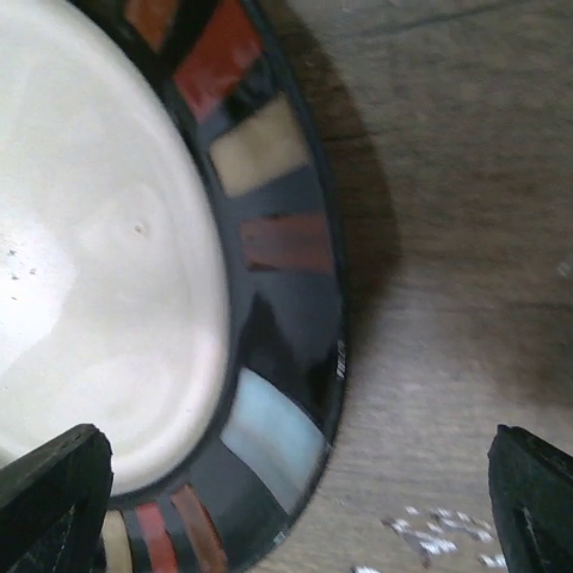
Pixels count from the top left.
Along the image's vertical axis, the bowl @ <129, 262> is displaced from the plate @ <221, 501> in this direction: up.
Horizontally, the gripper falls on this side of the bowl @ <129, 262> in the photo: right
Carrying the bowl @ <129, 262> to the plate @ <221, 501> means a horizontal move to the right in the frame.
